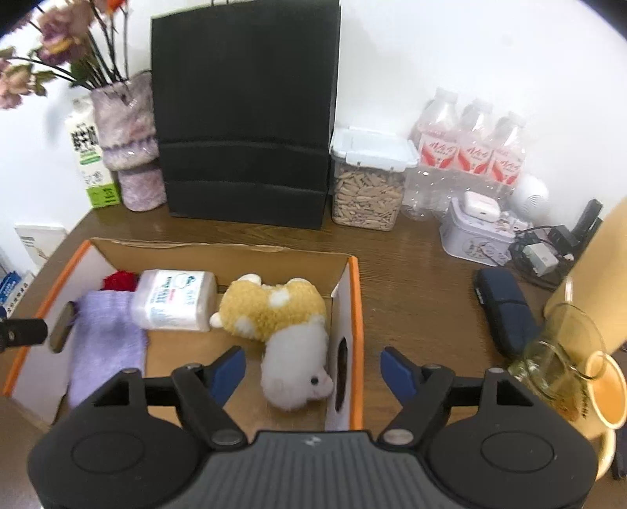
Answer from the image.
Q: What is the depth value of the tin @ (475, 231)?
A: 0.367 m.
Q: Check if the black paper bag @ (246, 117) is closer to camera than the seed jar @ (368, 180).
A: Yes.
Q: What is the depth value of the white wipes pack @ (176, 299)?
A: 0.271 m.
